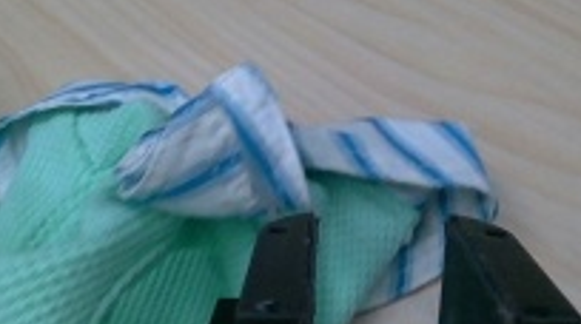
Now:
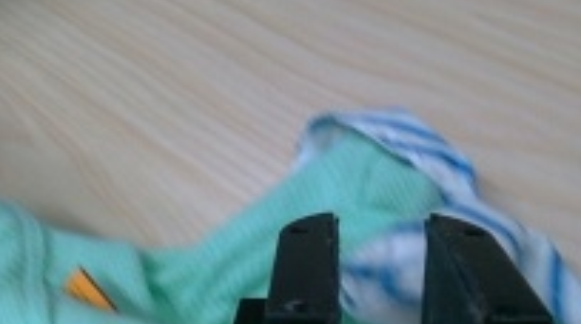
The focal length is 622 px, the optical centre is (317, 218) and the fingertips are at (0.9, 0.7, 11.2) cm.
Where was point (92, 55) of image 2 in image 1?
out of view
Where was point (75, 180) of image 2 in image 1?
[16, 98]
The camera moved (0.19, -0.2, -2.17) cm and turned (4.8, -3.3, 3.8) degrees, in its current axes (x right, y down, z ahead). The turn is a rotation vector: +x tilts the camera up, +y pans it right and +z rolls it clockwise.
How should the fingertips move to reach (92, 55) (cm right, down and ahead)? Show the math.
In image 1: out of view, so can't triangulate
Depth ≈ 28.9 cm
Right of the camera = (x - centre x) · depth / focal length = (92 - 317) · 28.9 / 622 = -10.5 cm
Down from the camera = (y - centre y) · depth / focal length = (55 - 218) · 28.9 / 622 = -7.6 cm
From the fingertips = (right, down, depth) - fingertips = (-10.5, -7.6, 28.9) - (0.9, 0.7, 11.2) = (-11.4, -8.3, 17.7) cm
Is that point where the fingertips would close? no
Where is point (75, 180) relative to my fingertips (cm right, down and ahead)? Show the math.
In image 1: (16, 98)
Lens distortion: small
Corrected for the turn = (16, 98) rotated by (-4.8, 3.3, -3.8) degrees = (57, 172)
Parallax in x = 57 - 75 = -18 px
Pixels from centre = 57 - 317 = -260 px
Depth = (focal length · move right - pixels from centre · move ahead) / parallax = (622 · 0.19 - (-260) · (-2.17)) / (-18) = (118.18 - 564.2) / (-18) = -446.02 / (-18) = 24.8 cm
Right of the camera = (x - centre x) · depth / focal length = (75 - 317) · 24.8 / 622 = -9.6 cm
Down from the camera = (y - centre y) · depth / focal length = (180 - 218) · 24.8 / 622 = -1.5 cm
From the fingertips = (right, down, depth) - fingertips = (-9.6, -1.5, 24.8) - (0.9, 0.7, 11.2) = (-10.5, -2.2, 13.6) cm
Is that point where the fingertips would close? no
